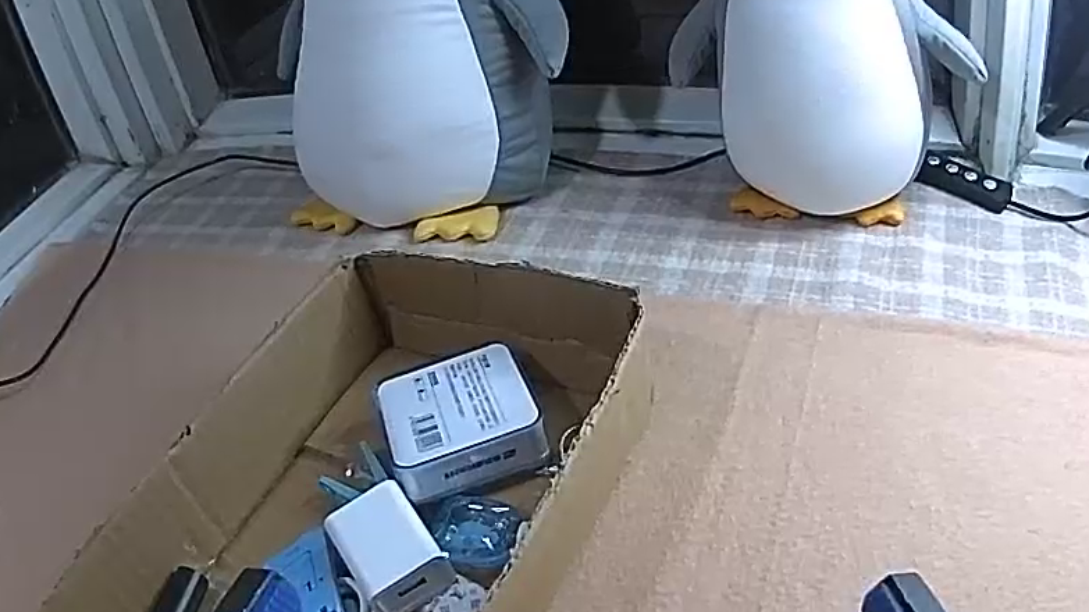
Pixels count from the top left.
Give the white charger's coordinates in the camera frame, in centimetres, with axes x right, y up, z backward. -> (-7.1, -7.8, -31.7)
